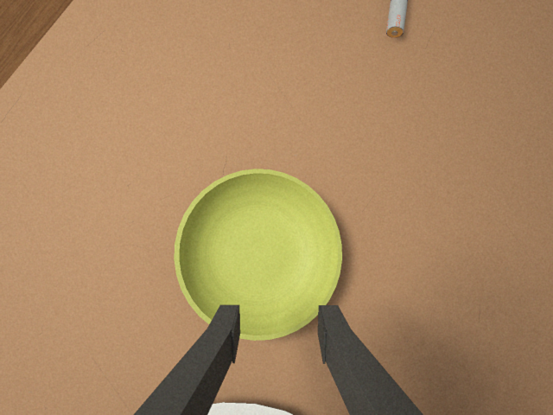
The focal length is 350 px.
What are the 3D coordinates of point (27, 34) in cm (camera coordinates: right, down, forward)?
(-59.3, -41.2, 83.8)

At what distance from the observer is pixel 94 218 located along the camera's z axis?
236 mm

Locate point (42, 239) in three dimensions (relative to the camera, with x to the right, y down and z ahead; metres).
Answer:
(-0.152, 0.020, 0.228)

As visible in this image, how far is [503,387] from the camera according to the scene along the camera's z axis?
28.1 cm

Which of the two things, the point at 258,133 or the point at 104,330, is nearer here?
the point at 104,330

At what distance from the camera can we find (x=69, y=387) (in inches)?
8.66

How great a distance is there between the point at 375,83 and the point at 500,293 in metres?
0.203

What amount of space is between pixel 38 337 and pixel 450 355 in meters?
0.292

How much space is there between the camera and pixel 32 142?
0.235 meters

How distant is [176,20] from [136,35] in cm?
3.2

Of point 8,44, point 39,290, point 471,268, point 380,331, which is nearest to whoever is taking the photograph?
point 39,290

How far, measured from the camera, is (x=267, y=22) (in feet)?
0.926

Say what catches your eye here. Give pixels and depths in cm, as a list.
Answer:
- battery [397,18]: 29.2 cm
- bowl [258,252]: 25.2 cm

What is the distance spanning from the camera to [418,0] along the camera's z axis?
316 millimetres

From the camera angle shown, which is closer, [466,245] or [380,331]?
[380,331]

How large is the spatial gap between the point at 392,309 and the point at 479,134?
0.173m

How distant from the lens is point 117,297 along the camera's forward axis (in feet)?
0.763

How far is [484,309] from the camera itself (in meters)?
0.287
